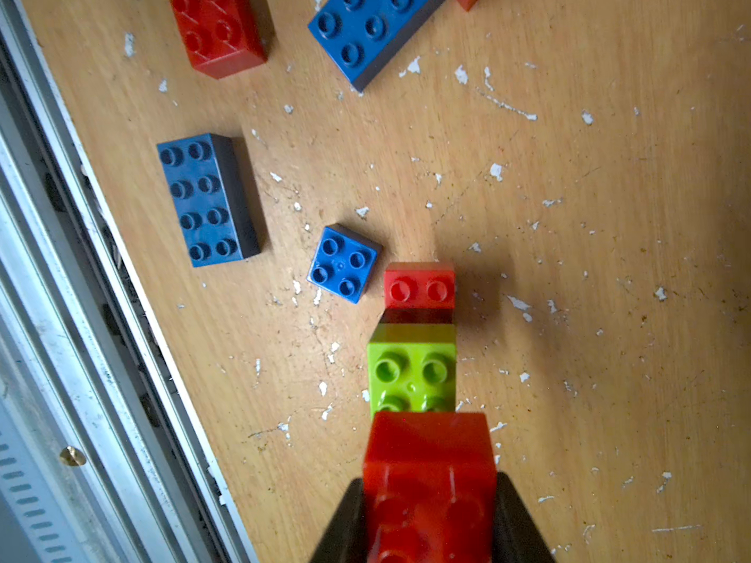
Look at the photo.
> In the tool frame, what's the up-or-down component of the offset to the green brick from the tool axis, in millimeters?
13mm up
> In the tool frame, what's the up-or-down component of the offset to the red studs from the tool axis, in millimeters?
19mm up
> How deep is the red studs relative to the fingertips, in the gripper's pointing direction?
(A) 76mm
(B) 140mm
A
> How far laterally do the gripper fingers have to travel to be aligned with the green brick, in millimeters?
3mm left
